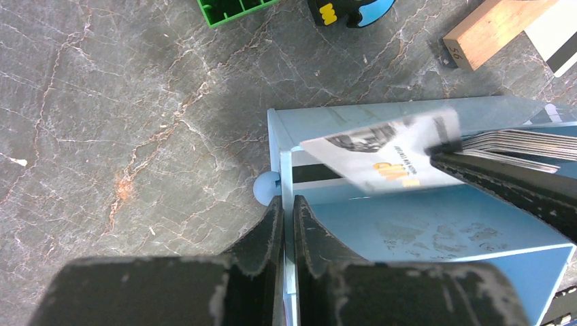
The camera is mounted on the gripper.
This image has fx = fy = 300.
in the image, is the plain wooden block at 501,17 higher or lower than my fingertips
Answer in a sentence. The plain wooden block at 501,17 is higher in the image.
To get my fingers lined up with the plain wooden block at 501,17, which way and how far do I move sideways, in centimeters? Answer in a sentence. The lateral shift required before the jaws line up with the plain wooden block at 501,17 is 11.9 centimeters to the right.
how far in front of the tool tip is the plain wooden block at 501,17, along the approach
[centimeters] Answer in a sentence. Depth-wise, along the approach, the plain wooden block at 501,17 lies in front of the fingers by 8.6 centimeters.
